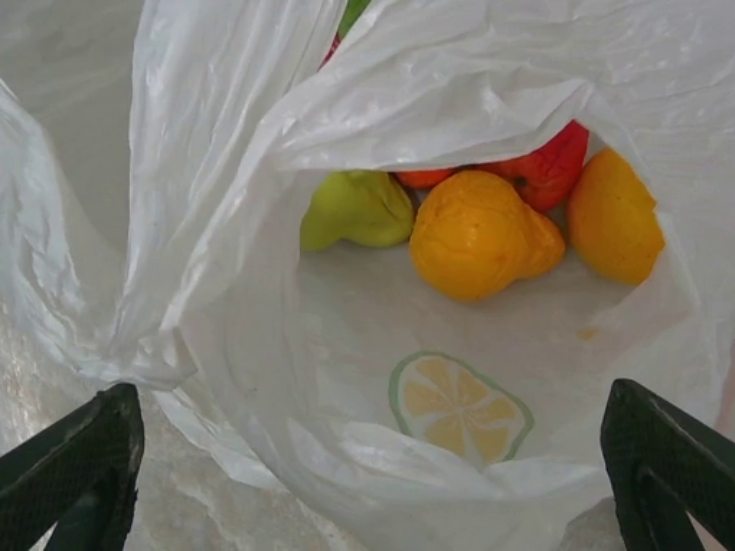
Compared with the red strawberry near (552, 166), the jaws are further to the left in the image.
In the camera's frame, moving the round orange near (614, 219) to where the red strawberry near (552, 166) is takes 27 mm left, 27 mm up and 13 mm forward.
